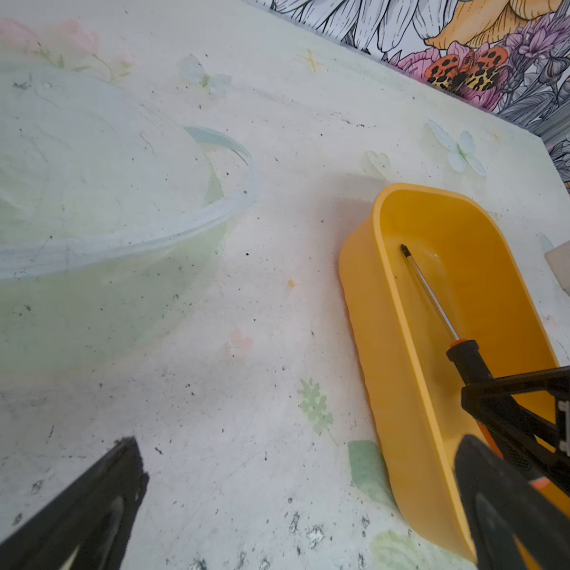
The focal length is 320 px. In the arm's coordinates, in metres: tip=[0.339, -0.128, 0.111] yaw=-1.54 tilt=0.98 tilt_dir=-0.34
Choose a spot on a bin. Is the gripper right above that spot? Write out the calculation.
Bin: at (379, 316)
Spot straight below the gripper: (218, 444)
Offset right in the image: about 0.090 m
Offset up in the image: about 0.070 m
Image right, in the arm's axes = (cos(yaw), sin(yaw)) = (cos(-1.54), sin(-1.54)) = (0.031, -1.000)
Image up, in the arm's axes = (-sin(yaw), cos(yaw)) = (1.000, 0.031)
Move = offset right * image right + offset up * image up = 0.090 * (0.031, -1.000) + 0.070 * (1.000, 0.031) = (0.073, -0.088) m
New position = tip + move = (0.339, -0.128) + (0.073, -0.088) = (0.412, -0.216) m
Length of the move = sqrt(0.073^2 + (-0.088)^2) = 0.114 m
Lined up (within 0.02 m)? 0.114 >= 0.02, so no
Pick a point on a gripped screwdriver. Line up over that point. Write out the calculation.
Gripped screwdriver: at (432, 291)
Spot straight below the gripper: (218, 444)
Offset right in the image: about 0.190 m
Offset up in the image: about 0.117 m
Image right, in the arm's axes = (cos(yaw), sin(yaw)) = (cos(-1.54), sin(-1.54)) = (0.031, -1.000)
Image up, in the arm's axes = (-sin(yaw), cos(yaw)) = (1.000, 0.031)
Move = offset right * image right + offset up * image up = 0.190 * (0.031, -1.000) + 0.117 * (1.000, 0.031) = (0.123, -0.186) m
New position = tip + move = (0.339, -0.128) + (0.123, -0.186) = (0.462, -0.314) m
Length of the move = sqrt(0.123^2 + (-0.186)^2) = 0.223 m
Already lined up (within 0.02 m)? 0.223 >= 0.02, so no
